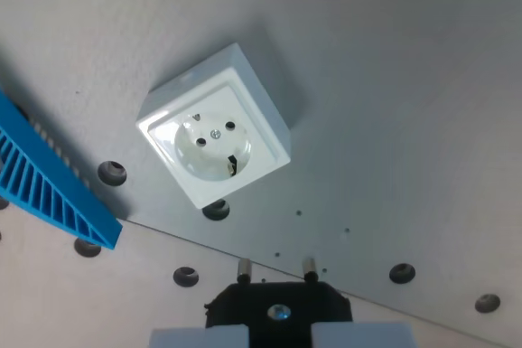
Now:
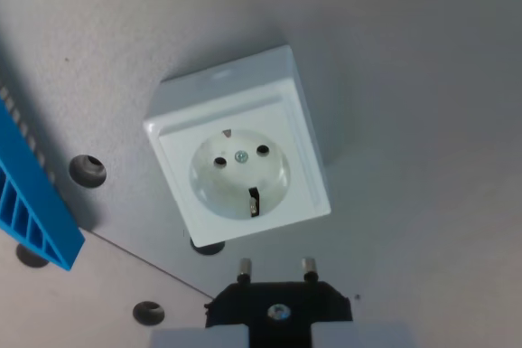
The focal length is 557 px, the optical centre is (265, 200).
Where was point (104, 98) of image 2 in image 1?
[110, 114]
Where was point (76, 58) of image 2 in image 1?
[83, 89]
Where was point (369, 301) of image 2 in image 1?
[358, 231]
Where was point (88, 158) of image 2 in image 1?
[111, 164]
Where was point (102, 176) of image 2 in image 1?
[124, 175]
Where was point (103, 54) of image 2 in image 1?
[102, 82]
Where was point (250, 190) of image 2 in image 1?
[229, 158]
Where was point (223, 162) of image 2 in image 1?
[203, 141]
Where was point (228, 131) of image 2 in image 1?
[197, 116]
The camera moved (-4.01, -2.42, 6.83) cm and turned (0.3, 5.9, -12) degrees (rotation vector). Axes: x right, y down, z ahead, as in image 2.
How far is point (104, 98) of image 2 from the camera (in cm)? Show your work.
Same point in image 1: (110, 114)
Lens distortion: small
Corrected for the turn = (110, 114) rotated by (-0.3, -5.9, 12) degrees = (69, 77)
Disparity in x = 69 - 104 = -35 px
Pixels from centre = 69 - 265 = -196 px
Depth = (focal length * move right - pixels from centre * move ahead) / disparity = (557 * (-4.01) - (-196) * 6.83) / (-35) = (-2233.57 - (-1338.68)) / (-35) = -894.89 / (-35) = 25.6 cm
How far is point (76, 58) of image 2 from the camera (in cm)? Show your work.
Same point in image 1: (83, 89)
Lens distortion: small
Corrected for the turn = (83, 89) rotated by (-0.3, -5.9, 12) degrees = (46, 45)
Disparity in x = 46 - 76 = -30 px
Pixels from centre = 46 - 265 = -219 px
Depth = (focal length * move right - pixels from centre * move ahead) / disparity = (557 * (-4.01) - (-219) * 6.83) / (-30) = (-2233.57 - (-1495.77)) / (-30) = -737.8 / (-30) = 24.6 cm
